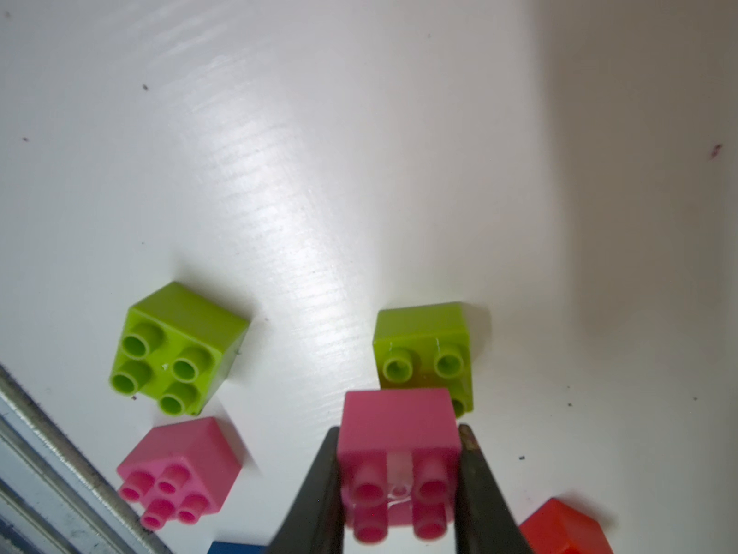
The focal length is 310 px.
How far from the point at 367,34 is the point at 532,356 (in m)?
0.12

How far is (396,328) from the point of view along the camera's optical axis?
110 mm

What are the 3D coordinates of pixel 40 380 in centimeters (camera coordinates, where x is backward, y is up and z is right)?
(-14.4, -4.1, -13.8)

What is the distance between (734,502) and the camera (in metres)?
0.15

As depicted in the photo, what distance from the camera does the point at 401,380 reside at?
0.11 metres

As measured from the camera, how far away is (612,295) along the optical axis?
4.42 inches

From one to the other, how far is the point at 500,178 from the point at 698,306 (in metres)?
0.10

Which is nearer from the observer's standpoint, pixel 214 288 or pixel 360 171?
pixel 360 171

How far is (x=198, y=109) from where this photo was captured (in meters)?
0.10

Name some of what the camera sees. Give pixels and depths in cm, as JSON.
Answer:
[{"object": "held pink brick", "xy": [397, 480], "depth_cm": 7.7}]

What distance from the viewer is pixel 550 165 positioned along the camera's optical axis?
0.321 ft

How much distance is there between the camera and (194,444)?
138mm

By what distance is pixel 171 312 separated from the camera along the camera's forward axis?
11.5 centimetres

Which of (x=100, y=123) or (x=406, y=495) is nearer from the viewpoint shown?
(x=406, y=495)

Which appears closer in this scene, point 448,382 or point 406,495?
point 406,495

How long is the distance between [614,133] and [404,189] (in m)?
0.07

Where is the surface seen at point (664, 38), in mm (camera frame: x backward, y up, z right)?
(-83, 65, 87)

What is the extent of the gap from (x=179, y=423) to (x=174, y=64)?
13.4 centimetres
